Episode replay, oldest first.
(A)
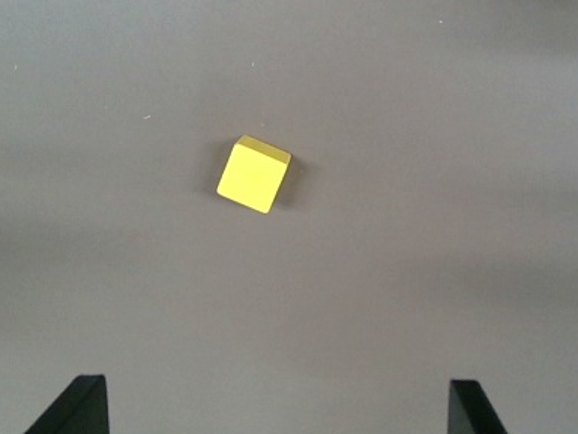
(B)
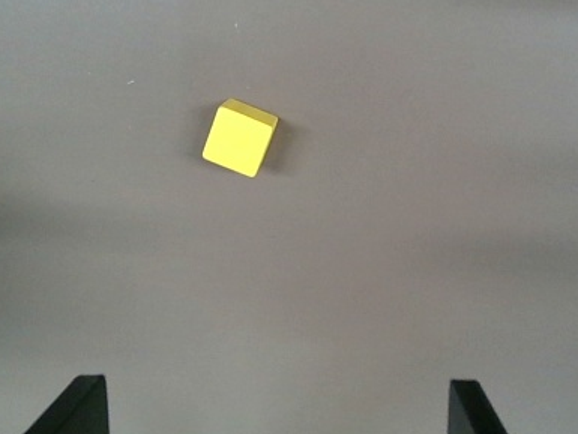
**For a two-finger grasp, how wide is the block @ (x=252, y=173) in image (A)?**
around 5.4 cm

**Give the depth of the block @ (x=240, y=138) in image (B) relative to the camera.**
around 50.3 cm

